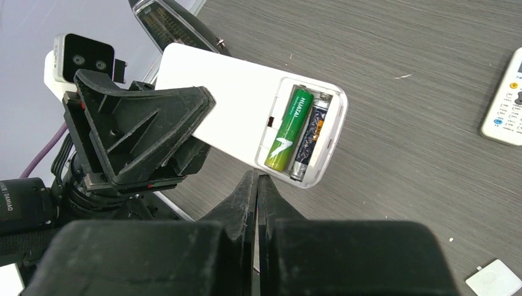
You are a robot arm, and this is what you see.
**Question:** Counting the white remote control and the green battery at x=279, y=153, how many lie further left in the image than the green battery at x=279, y=153: none or one?
**Answer:** none

**Question:** In the OpenGL convention, where the camera looks down the negative z axis, which object has the more negative z value, the green battery at x=279, y=153 or the white remote control?
**Answer:** the white remote control

**Question:** If the white remote control stays put and the green battery at x=279, y=153 is nudged sideways toward it, is the green battery at x=279, y=153 nudged right or left?
**Answer:** right

